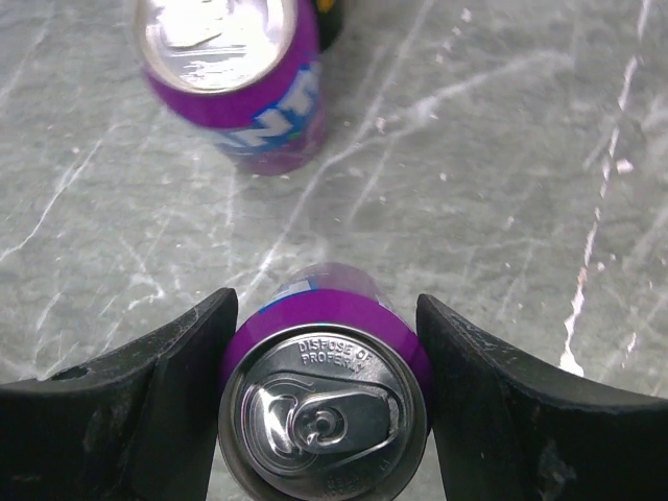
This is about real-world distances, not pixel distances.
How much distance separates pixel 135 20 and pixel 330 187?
0.13 metres

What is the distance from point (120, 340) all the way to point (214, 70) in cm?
18.8

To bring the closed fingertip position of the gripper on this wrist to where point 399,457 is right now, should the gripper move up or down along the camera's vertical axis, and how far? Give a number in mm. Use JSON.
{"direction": "down", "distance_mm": 32}

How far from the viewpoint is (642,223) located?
0.775 feet

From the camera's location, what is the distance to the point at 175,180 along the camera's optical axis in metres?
0.25

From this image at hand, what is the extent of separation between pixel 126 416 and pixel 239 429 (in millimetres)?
45

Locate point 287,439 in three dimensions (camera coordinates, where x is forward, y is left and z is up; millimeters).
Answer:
(98, 11, -45)

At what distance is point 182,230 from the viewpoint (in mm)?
248

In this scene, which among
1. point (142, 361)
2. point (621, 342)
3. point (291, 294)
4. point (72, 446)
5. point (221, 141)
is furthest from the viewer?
point (621, 342)

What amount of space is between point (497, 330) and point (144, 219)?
0.22m

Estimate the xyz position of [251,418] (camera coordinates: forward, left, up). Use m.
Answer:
(0.100, 0.020, -0.040)

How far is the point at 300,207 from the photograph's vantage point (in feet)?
0.80

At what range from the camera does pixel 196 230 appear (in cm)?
24.8

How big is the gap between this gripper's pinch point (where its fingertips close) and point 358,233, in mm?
100

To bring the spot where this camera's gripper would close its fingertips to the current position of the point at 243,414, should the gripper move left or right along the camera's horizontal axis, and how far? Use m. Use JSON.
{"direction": "left", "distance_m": 0.023}

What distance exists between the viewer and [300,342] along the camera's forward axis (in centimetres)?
10.4

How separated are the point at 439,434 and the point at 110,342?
0.22m

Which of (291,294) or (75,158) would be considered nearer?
(291,294)

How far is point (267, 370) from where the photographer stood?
0.336 feet

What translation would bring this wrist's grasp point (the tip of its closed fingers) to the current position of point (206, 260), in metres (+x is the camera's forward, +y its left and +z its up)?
(0.098, 0.078, 0.014)

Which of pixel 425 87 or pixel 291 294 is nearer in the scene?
pixel 291 294

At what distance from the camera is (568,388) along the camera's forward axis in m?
0.07

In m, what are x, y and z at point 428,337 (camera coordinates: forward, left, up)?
(0.115, -0.027, -0.024)

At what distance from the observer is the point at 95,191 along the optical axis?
25.1cm

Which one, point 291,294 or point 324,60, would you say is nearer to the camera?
point 291,294

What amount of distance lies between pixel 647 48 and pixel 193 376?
299 mm

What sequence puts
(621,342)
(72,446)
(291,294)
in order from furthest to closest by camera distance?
1. (621,342)
2. (291,294)
3. (72,446)
